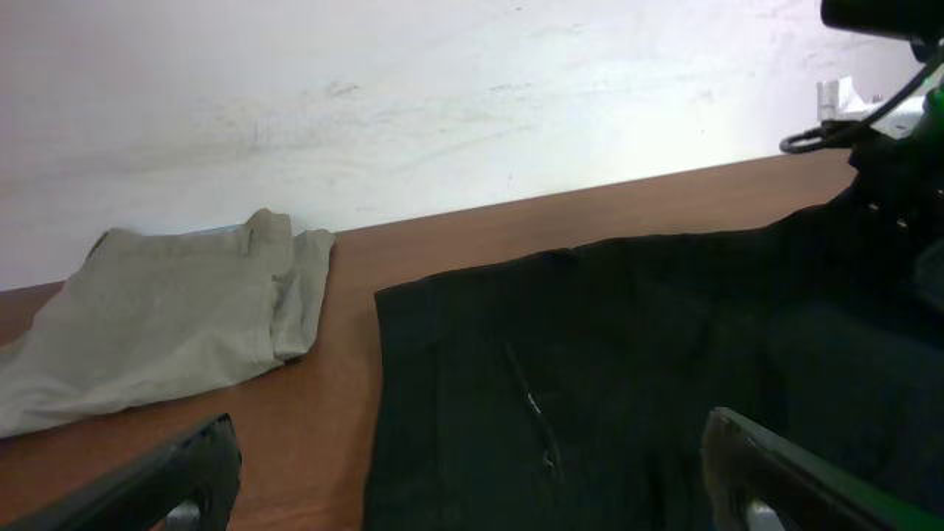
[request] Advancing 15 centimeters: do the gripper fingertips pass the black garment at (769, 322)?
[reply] Nope
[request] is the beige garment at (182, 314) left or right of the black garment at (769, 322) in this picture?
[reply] Left
